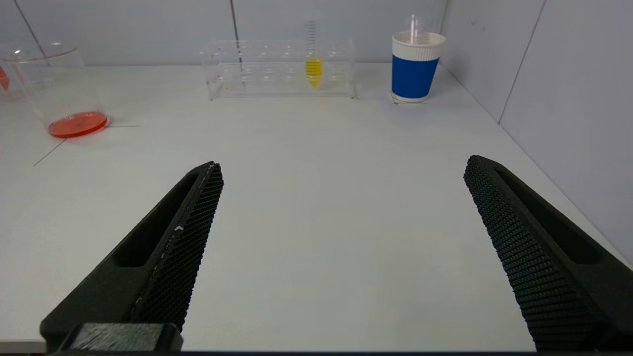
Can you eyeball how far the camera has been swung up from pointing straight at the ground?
53°.
